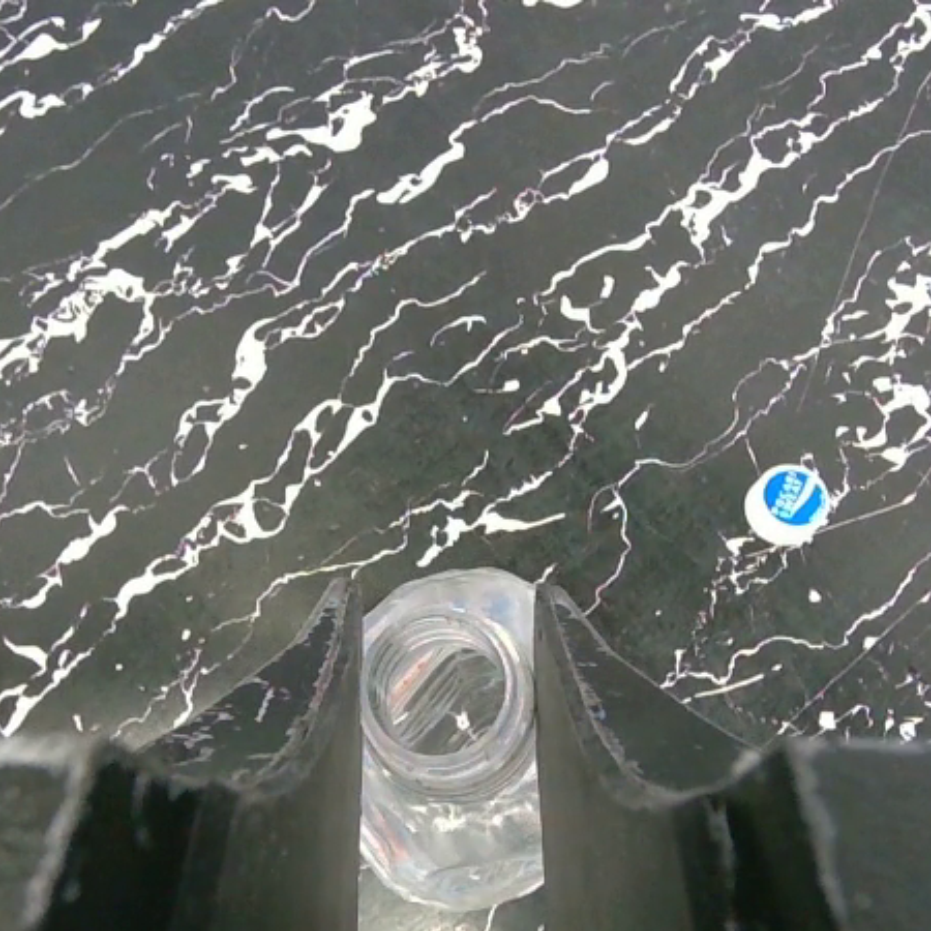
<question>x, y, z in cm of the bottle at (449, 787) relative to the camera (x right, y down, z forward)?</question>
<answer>(-0.4, 5.3, 15.2)</answer>
